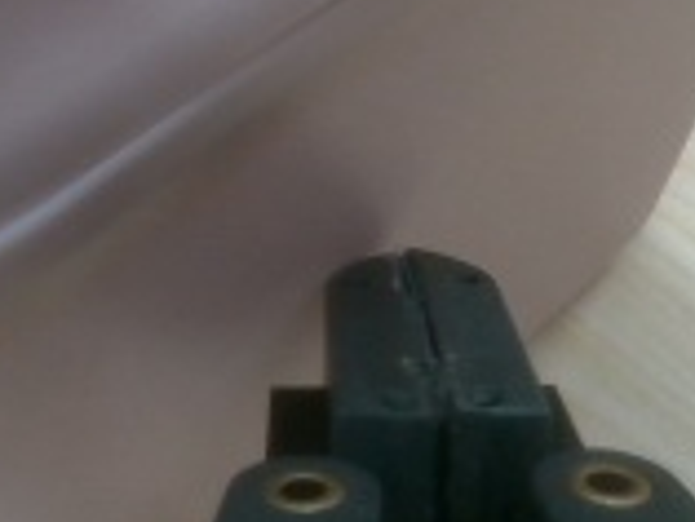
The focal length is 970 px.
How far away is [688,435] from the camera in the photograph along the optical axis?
18.6cm

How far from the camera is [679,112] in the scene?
0.174 meters

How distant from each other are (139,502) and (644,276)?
0.428 ft

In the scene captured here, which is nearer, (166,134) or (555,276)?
(166,134)

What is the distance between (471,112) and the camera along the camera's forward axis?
97mm

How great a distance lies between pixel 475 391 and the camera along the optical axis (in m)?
0.080

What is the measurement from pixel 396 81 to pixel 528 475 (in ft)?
0.115

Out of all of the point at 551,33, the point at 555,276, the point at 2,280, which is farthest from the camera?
the point at 555,276

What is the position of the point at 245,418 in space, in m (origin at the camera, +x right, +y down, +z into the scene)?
(-0.012, 0.019, 0.115)

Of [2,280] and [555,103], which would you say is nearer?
[2,280]

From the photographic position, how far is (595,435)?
0.608 feet

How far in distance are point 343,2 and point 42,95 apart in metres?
0.024

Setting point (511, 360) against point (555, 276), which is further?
point (555, 276)

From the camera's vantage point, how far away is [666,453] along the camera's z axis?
0.602ft

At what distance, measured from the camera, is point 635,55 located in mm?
129

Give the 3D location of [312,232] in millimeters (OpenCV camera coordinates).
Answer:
(-3, -3, 91)

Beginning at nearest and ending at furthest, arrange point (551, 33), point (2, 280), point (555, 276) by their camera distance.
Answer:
point (2, 280) < point (551, 33) < point (555, 276)

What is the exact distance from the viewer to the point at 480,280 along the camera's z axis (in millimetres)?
101

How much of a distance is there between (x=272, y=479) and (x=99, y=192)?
0.024m

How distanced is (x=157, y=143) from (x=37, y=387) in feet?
0.079

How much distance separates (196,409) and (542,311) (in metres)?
0.105

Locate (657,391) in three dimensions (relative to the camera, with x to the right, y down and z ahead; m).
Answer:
(0.061, 0.026, 0.190)

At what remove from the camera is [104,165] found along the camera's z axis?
6.8 cm
